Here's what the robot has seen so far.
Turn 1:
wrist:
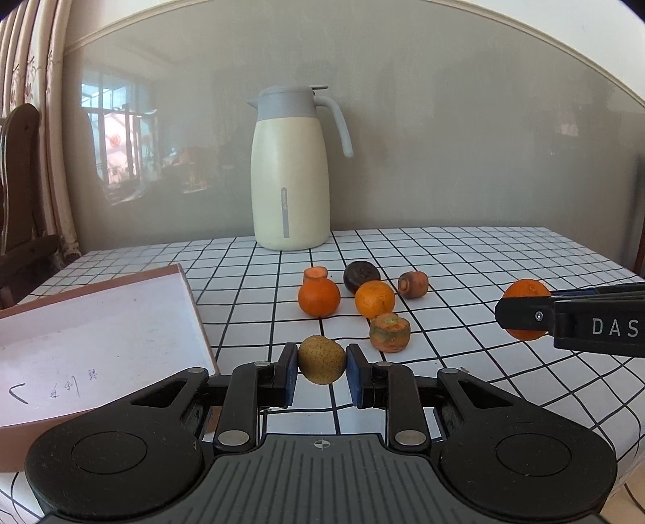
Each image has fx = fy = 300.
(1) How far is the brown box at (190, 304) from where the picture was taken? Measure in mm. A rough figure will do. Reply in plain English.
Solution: The brown box at (190, 304) has a depth from the camera of 253 millimetres.
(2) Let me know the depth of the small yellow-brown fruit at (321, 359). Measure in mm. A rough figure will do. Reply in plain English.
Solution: The camera depth at the small yellow-brown fruit at (321, 359) is 138 millimetres.
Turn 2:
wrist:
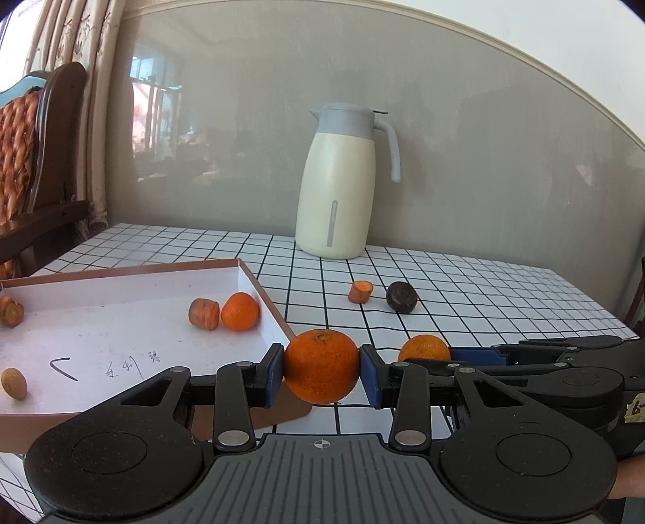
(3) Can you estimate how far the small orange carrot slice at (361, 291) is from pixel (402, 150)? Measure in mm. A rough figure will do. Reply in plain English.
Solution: Between pixel (402, 150) and the small orange carrot slice at (361, 291), the distance is 371 millimetres.
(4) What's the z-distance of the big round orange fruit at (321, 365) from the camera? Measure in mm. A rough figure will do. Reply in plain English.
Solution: The camera sees the big round orange fruit at (321, 365) at a depth of 127 millimetres.
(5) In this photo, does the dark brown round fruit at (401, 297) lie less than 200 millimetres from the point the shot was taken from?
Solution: nope
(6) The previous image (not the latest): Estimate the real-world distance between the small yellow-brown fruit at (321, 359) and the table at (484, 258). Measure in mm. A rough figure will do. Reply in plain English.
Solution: Going straight from the small yellow-brown fruit at (321, 359) to the table at (484, 258) covers 400 millimetres.
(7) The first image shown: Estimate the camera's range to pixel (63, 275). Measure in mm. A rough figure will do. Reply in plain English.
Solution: The distance from the camera to pixel (63, 275) comes out to 418 millimetres.
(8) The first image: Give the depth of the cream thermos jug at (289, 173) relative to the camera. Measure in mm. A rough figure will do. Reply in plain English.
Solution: The range from the camera to the cream thermos jug at (289, 173) is 434 millimetres.
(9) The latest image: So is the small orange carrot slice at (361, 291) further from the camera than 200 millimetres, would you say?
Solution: yep
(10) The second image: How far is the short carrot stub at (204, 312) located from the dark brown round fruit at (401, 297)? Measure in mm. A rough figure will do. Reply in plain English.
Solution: Going straight from the short carrot stub at (204, 312) to the dark brown round fruit at (401, 297) covers 233 millimetres.
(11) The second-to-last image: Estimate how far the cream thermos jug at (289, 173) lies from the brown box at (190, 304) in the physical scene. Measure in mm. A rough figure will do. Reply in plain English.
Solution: Taking depth into account, the brown box at (190, 304) and the cream thermos jug at (289, 173) are 266 millimetres apart.
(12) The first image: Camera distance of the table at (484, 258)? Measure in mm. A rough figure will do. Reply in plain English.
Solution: The estimated depth of the table at (484, 258) from the camera is 434 millimetres.
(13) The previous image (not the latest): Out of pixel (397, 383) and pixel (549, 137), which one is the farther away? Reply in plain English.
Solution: Between pixel (549, 137) and pixel (397, 383), the one that lies farther from the camera is pixel (549, 137).
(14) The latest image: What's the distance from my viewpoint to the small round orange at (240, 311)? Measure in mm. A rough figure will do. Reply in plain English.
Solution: Seen from the camera, the small round orange at (240, 311) lies at a depth of 279 millimetres.
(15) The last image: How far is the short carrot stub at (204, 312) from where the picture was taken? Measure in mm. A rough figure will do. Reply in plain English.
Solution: Relative to the camera, the short carrot stub at (204, 312) sits at a depth of 276 millimetres.
